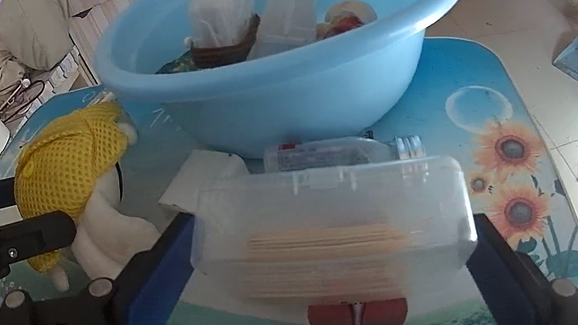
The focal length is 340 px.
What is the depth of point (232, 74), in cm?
12.4
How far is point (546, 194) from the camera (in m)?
0.16
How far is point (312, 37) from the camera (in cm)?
17.3
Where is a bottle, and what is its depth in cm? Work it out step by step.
Position in the image: (337, 151)
Opposite edges: (263, 159), (421, 144)
Size in pixels = sqrt((421 - 263)^2 + (159 - 144)^2) = 159 px
True size: about 8.2 cm
Distance from the camera = focal length * true size / size in pixels = 340 * 8.2 / 159 = 17.5 cm
